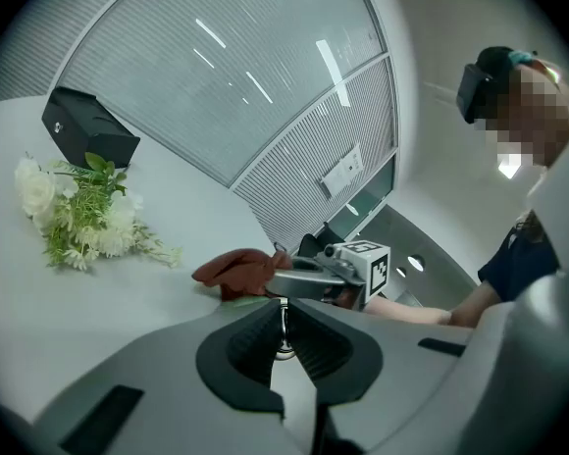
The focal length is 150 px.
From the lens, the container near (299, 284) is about 0.6 feet away.
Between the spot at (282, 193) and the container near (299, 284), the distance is 3.2 feet.
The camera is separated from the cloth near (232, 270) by 0.5 feet.
